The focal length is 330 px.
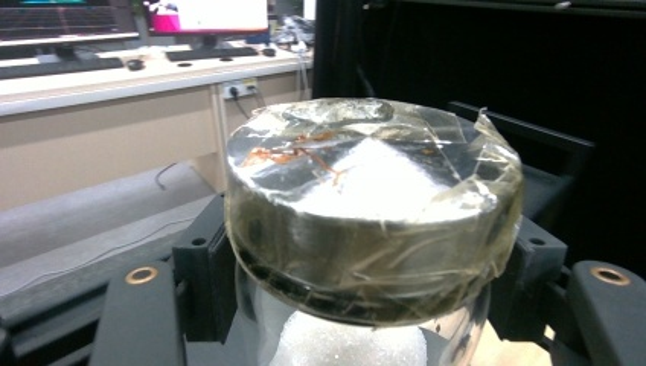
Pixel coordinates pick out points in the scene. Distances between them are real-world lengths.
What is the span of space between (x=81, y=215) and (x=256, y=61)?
1.154m

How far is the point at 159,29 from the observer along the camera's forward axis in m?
1.546

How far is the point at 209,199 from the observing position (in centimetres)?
181.1

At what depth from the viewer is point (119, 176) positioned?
1.385m

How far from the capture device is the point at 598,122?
0.899 meters

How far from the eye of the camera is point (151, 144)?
1412 mm

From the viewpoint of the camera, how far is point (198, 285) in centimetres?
7.4

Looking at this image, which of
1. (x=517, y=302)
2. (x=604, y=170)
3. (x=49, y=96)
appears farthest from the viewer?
(x=49, y=96)

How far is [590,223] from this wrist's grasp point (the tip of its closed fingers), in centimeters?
114.5

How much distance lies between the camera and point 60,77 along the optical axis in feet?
4.097

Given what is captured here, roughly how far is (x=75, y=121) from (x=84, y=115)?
0.037 m

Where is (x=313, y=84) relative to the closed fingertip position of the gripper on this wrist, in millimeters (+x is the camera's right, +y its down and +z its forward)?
(-55, -447, 1359)

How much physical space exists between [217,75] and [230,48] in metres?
0.367

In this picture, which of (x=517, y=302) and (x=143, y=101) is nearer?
(x=517, y=302)

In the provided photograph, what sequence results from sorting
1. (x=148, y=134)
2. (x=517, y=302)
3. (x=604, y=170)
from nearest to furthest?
(x=517, y=302) < (x=604, y=170) < (x=148, y=134)

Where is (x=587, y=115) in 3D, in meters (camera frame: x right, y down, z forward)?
(0.737, -0.191, 0.915)

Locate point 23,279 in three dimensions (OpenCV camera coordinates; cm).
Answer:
(-118.8, 38.2, 130.4)

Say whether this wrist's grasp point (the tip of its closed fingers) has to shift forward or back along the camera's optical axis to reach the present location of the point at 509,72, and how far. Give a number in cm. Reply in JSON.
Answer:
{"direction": "forward", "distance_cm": 93.8}

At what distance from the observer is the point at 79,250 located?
1.444m

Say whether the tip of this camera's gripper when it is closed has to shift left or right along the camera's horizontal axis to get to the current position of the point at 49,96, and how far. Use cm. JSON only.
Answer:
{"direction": "left", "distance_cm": 94.6}

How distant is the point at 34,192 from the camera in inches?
48.38

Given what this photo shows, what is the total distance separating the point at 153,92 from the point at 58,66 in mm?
399

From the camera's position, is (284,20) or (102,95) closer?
(102,95)

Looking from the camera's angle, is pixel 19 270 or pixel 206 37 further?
pixel 206 37

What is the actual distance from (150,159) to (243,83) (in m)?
0.541

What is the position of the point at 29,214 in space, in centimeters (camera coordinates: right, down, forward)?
(-144.0, 15.1, 161.1)

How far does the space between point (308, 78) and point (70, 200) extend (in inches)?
55.37
